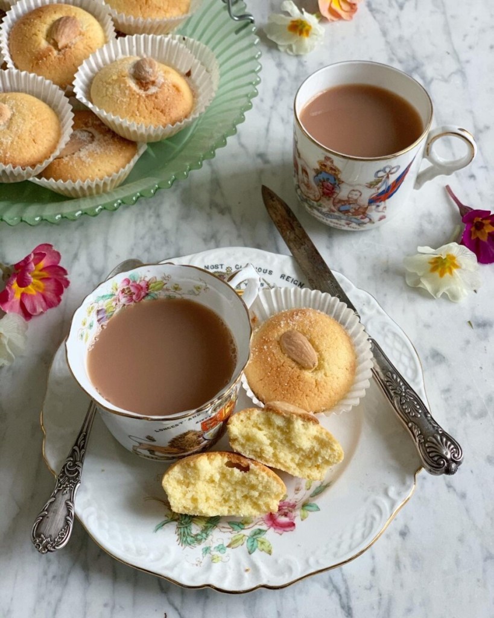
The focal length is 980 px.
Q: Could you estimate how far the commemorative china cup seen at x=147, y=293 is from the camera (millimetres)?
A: 476 millimetres
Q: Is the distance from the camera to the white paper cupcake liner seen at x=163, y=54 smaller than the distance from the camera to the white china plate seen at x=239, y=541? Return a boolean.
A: False
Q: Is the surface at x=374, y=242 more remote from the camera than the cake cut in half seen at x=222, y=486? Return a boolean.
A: True
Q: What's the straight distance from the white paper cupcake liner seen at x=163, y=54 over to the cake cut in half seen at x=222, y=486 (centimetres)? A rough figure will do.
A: 27 centimetres
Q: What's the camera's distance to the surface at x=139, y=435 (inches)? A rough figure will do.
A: 17 inches
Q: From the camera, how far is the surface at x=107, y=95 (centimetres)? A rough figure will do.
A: 56 centimetres
